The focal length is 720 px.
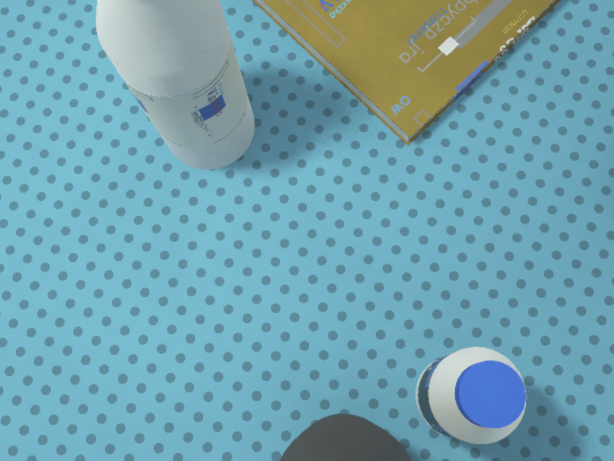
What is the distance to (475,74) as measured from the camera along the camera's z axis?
0.461 metres

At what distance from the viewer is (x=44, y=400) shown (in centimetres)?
44.0

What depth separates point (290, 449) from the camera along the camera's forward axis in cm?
29.1

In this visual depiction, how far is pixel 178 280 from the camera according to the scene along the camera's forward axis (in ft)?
1.489

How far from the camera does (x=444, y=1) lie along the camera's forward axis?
0.473m

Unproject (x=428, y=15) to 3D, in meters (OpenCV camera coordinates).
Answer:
(0.079, -0.141, 0.472)

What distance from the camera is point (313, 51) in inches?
18.94

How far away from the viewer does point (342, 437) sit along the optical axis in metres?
0.277

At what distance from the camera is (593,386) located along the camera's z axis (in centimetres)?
42.8

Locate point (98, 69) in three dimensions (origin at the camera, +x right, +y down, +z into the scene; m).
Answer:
(-0.141, -0.109, 0.490)

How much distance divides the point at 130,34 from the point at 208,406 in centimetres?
22.6

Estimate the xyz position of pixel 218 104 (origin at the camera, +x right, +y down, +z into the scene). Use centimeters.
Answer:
(-4.7, -6.7, 38.7)

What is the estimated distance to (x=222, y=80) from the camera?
1.222ft

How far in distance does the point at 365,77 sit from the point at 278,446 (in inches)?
9.26
